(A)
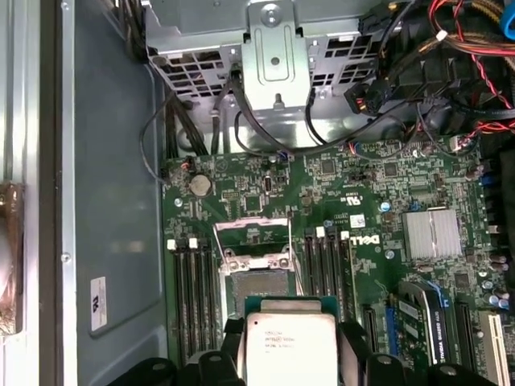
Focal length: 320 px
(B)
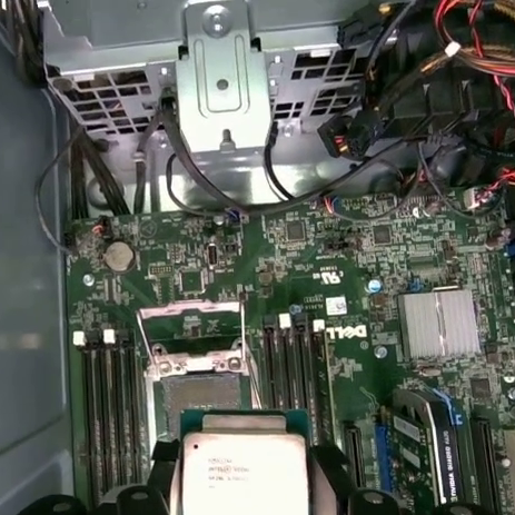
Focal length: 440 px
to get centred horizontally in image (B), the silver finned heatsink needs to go left.
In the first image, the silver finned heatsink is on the right.
